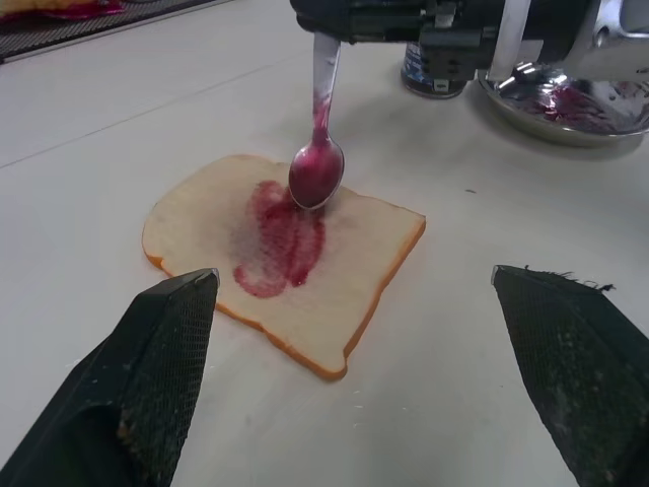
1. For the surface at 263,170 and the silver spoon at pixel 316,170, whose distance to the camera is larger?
surface at 263,170
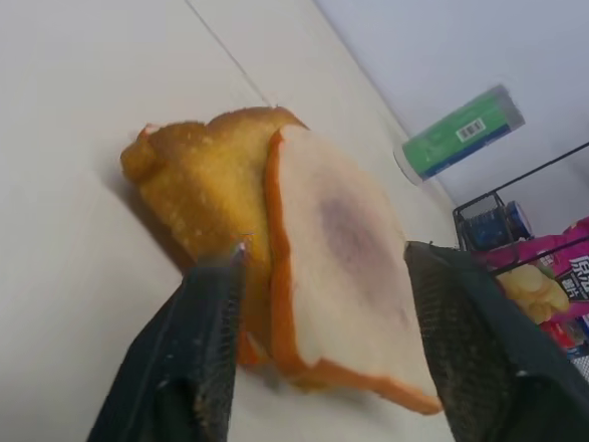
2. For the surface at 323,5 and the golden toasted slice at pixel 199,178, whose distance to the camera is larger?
surface at 323,5
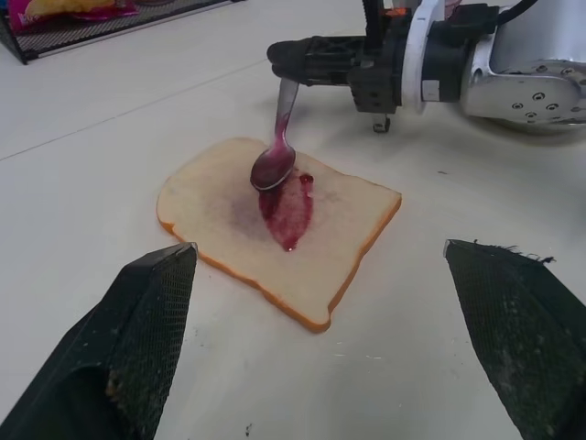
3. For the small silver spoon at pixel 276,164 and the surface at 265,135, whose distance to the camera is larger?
surface at 265,135
